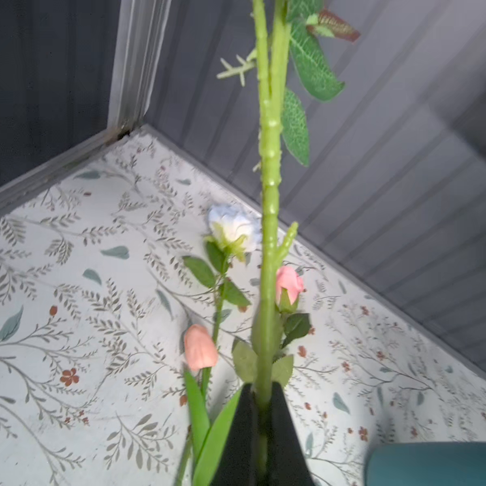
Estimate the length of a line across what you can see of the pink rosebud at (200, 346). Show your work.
Actual span ≈ 3.0 cm
Edge pixels: (184, 352), (212, 342)
Span in pixels = √((212 - 184)² + (352 - 342)²) = 30 px
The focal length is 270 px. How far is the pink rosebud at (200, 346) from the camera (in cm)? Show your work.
Distance = focal length × actual span / span in pixels = 270 × 3.0 / 30 = 27.0 cm
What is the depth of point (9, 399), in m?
0.223
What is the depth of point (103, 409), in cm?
24.9
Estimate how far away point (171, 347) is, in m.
0.306
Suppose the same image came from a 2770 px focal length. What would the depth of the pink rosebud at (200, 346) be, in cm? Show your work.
Distance = focal length × actual span / span in pixels = 2770 × 3.0 / 30 = 277.0 cm
